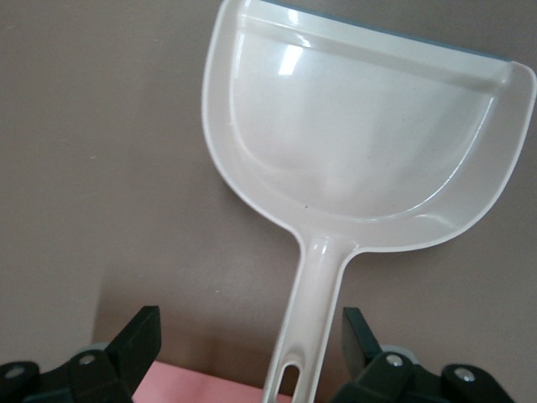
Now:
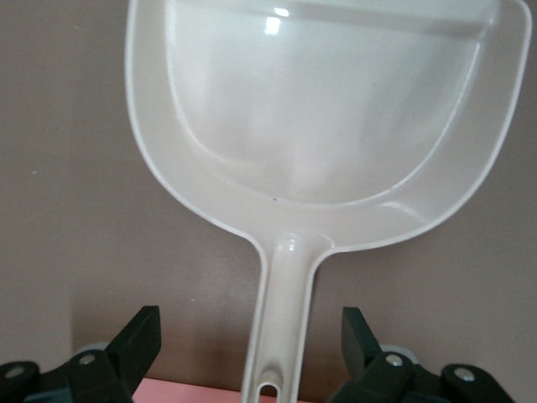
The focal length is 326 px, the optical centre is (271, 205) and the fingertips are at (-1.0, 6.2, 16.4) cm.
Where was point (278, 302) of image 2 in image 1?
[309, 292]
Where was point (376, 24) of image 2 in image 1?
[409, 71]
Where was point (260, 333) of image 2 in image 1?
[291, 318]
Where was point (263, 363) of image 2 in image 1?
[288, 346]
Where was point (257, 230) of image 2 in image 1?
[297, 226]
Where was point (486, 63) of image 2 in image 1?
[497, 113]
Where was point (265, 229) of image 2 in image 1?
[303, 227]
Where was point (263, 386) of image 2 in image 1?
[287, 366]
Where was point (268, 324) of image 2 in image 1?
[296, 313]
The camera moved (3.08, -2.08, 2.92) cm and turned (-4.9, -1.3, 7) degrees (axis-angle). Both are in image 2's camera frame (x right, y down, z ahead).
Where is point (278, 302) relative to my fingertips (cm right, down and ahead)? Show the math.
Match in image 1: (309, 292)
Lens distortion: small
Corrected for the turn = (309, 292) rotated by (4.9, 1.3, -7) degrees = (324, 257)
Shift in x = 324 - 278 = 46 px
Pixels from centre = 324 - 271 = 53 px
Depth = (focal length × move right - pixels from centre × move ahead) / shift = (326 × 3.08 - 53 × 2.92) / 46 = (1004.08 - 154.76) / 46 = 849.32 / 46 = 18.5 cm
Right of the camera = (x - centre x) × depth / focal length = (278 - 271) × 18.5 / 326 = 0.4 cm
Down from the camera = (y - centre y) × depth / focal length = (302 - 205) × 18.5 / 326 = 5.5 cm
From the fingertips = (right, down, depth) - fingertips = (0.4, 5.5, 18.5) - (-1.0, 6.2, 16.4) = (1.4, -0.7, 2.1) cm
Between the fingers? no
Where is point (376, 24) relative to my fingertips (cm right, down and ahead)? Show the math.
Match in image 1: (409, 71)
Lens distortion: small
Corrected for the turn = (409, 71) rotated by (4.9, 1.3, -7) degrees = (404, 18)
Shift in x = 404 - 376 = 28 px
Pixels from centre = 404 - 271 = 133 px
Depth = (focal length × move right - pixels from centre × move ahead) / shift = (326 × 3.08 - 133 × 2.92) / 28 = (1004.08 - 388.36) / 28 = 615.72 / 28 = 22.0 cm
Right of the camera = (x - centre x) × depth / focal length = (376 - 271) × 22.0 / 326 = 7.1 cm
Down from the camera = (y - centre y) × depth / focal length = (24 - 205) × 22.0 / 326 = -12.2 cm
From the fingertips = (right, down, depth) - fingertips = (7.1, -12.2, 22.0) - (-1.0, 6.2, 16.4) = (8.1, -18.4, 5.6) cm
Between the fingers? no
